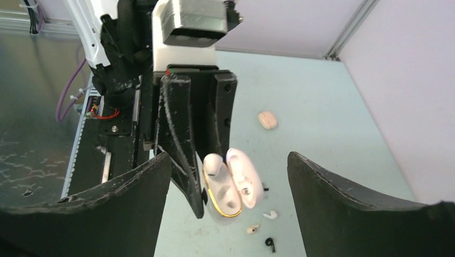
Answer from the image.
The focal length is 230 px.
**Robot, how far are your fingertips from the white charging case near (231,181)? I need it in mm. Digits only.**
47

